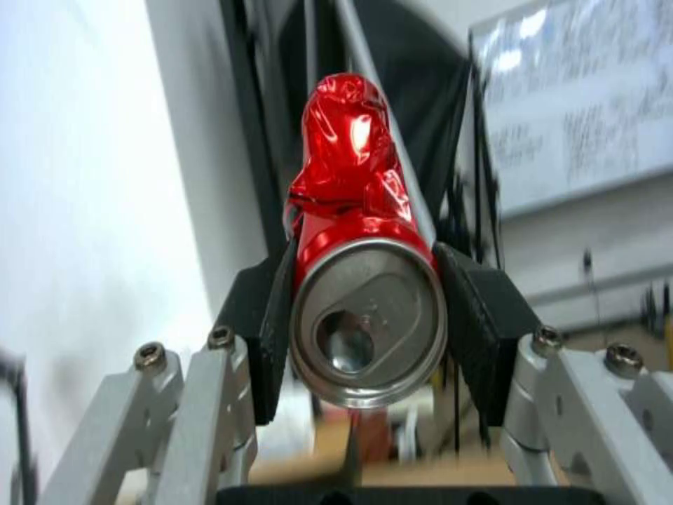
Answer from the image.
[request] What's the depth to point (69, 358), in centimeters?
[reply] Around 65.9 centimeters.
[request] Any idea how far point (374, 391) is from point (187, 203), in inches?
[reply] Around 19.7 inches.
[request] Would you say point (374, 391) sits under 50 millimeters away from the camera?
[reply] No.
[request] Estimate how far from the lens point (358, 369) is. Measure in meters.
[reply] Around 0.123 meters.
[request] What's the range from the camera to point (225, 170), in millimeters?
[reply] Around 648 millimeters.
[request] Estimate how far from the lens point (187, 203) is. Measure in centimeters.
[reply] Around 54.4 centimeters.
